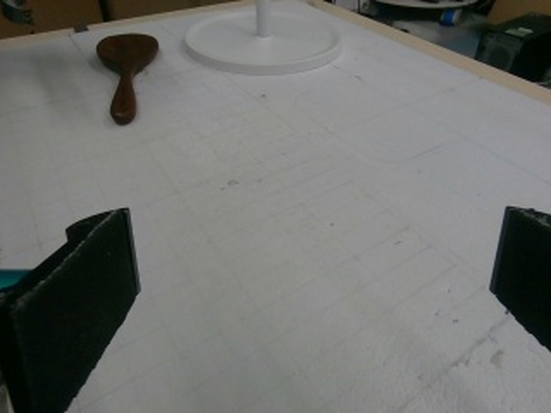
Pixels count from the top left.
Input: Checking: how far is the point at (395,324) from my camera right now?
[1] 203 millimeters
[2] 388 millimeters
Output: 1
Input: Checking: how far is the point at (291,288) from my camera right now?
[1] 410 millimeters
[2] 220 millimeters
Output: 2
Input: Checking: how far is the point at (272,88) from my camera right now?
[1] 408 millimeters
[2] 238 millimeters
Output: 1
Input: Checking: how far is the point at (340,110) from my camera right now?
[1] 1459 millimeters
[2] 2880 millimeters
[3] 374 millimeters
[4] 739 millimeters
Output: 3
